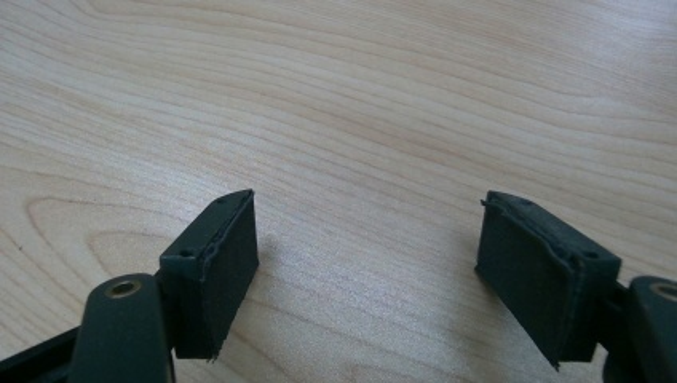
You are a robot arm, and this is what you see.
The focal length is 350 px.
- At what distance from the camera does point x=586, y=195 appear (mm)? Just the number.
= 115
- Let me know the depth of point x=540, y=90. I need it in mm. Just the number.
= 139
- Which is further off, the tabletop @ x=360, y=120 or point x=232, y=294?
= tabletop @ x=360, y=120
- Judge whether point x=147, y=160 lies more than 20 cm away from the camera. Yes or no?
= No.
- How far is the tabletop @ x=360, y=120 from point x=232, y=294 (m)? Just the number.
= 0.082
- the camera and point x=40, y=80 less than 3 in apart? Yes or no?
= No.
